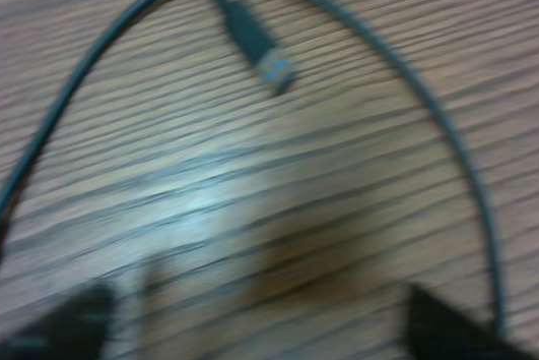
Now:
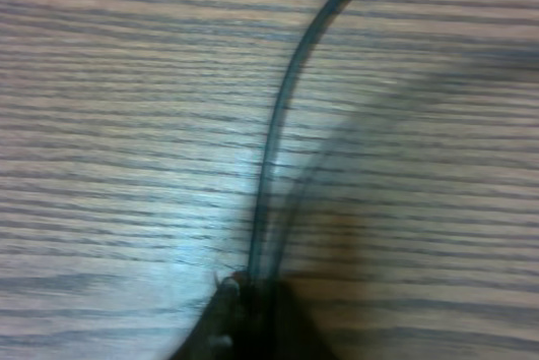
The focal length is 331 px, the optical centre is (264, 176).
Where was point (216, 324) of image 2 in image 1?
on the gripper
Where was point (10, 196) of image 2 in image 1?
out of view
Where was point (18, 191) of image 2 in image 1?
out of view
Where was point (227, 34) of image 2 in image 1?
out of view
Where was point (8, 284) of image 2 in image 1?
out of view
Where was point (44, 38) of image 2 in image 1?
out of view
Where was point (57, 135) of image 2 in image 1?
out of view
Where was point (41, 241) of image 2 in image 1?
out of view
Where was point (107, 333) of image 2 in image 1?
out of view
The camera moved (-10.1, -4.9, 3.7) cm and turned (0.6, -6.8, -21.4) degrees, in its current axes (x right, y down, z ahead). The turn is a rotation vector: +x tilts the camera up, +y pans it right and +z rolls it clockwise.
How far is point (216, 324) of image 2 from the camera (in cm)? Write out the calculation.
Same point in image 1: it moves with the camera, so can't triangulate
Depth by eye ≈ 6.6 cm
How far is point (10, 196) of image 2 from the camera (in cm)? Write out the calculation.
Same point in image 1: out of view, so can't triangulate
Depth by eye ≈ 10.3 cm
